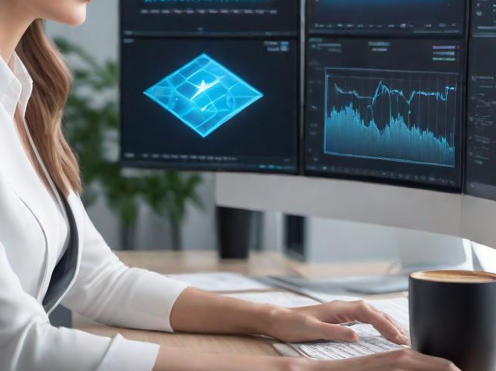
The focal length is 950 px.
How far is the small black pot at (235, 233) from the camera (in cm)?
195.8
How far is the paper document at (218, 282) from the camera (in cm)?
166.5
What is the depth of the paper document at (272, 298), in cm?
153.3
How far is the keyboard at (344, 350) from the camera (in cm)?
121.9
